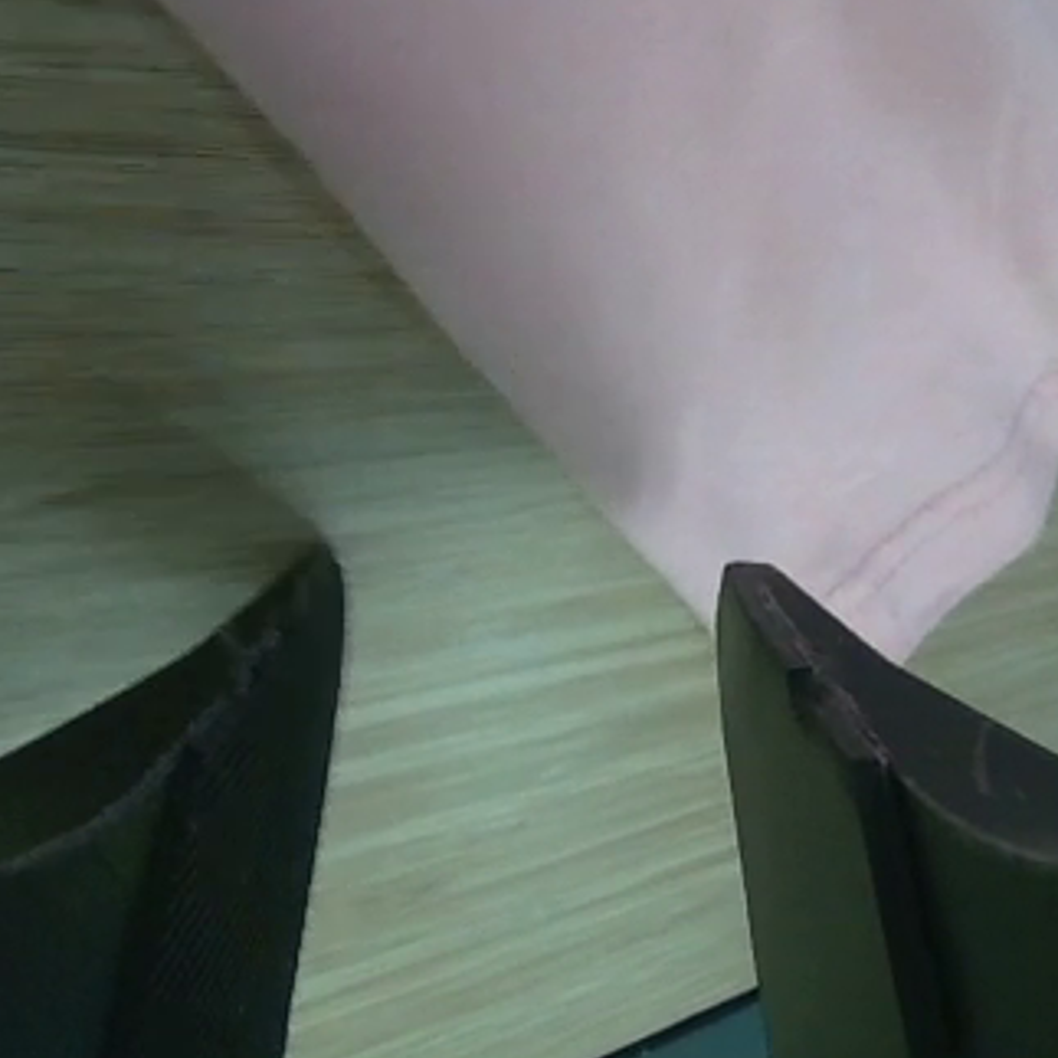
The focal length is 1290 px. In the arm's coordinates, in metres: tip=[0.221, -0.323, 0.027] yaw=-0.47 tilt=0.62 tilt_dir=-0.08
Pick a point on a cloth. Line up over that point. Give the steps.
Cloth: at (866, 63)
Where the gripper would land: (478, 525)
Error right in the picture ≈ 0.051 m
Error up in the picture ≈ 0.050 m
Picture right, in the arm's axes = (cos(yaw), sin(yaw)) = (cos(-0.47), sin(-0.47)) = (0.892, -0.453)
Picture up, in the arm's axes = (-sin(yaw), cos(yaw)) = (0.453, 0.892)
Move = error right × picture right + error up × picture up = 0.051 × (0.892, -0.453) + 0.050 × (0.453, 0.892) = (0.068, 0.021) m
Target = tip + move = (0.221, -0.323) + (0.068, 0.021) = (0.289, -0.302) m
Length of the move = √(0.068² + 0.021²) = 0.071 m
Lined up before moving (within 0.02 m)? 0.071 ≥ 0.02, so no
